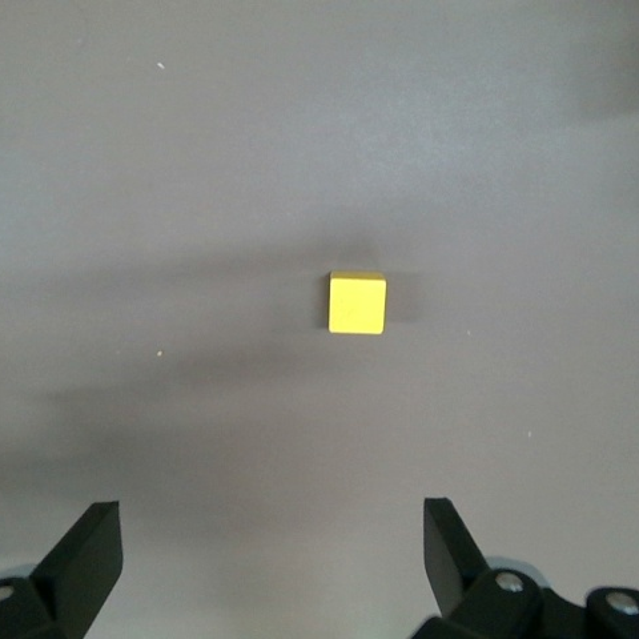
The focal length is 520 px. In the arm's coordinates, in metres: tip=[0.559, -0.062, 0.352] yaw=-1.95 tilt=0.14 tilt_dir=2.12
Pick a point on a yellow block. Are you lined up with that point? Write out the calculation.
Yellow block: pixel (358, 293)
Going straight down, the gripper lands at: (322, 299)
Error right in the image ≈ 0.034 m
Error up in the image ≈ 0.014 m
Image right, in the arm's axes = (cos(yaw), sin(yaw)) = (cos(-1.95), sin(-1.95)) = (-0.370, -0.929)
Image up, in the arm's axes = (-sin(yaw), cos(yaw)) = (0.929, -0.370)
Move = error right · image right + error up · image up = 0.034 · (-0.370, -0.929) + 0.014 · (0.929, -0.370) = (0.000, -0.037) m
New position = tip + move = (0.559, -0.062) + (0.000, -0.037) = (0.559, -0.099) m
Distance to move = √(0.000² + (-0.037)²) = 0.037 m
Lined up (within 0.02 m)? 0.037 ≥ 0.02, so no
